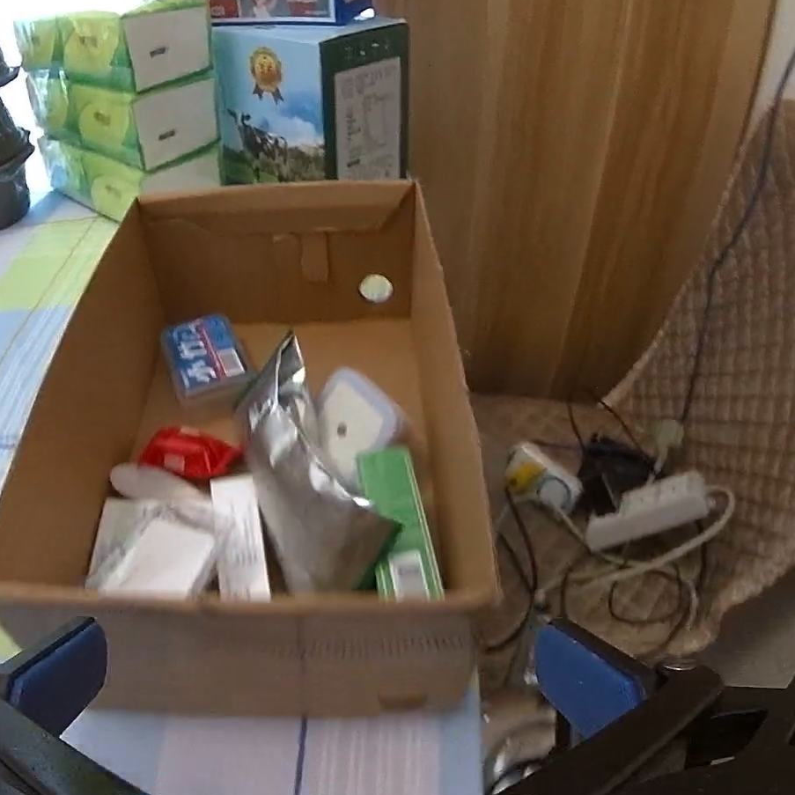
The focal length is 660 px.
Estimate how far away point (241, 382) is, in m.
0.46
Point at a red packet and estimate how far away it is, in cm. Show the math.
Pixel: (193, 454)
Edges: (149, 440), (231, 467)
Apparent size = √((231 - 149)² + (467 - 440)²) = 86 px
Actual size ≈ 5.9 cm
Distance = focal length × actual size / apparent size = 660 × 5.9 / 86 = 45.3 cm
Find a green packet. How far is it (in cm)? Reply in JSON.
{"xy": [144, 40], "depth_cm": 48.2}
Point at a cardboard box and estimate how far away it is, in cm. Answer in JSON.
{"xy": [281, 260], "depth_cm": 49.4}
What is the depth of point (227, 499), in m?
0.38
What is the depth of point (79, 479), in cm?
36.1
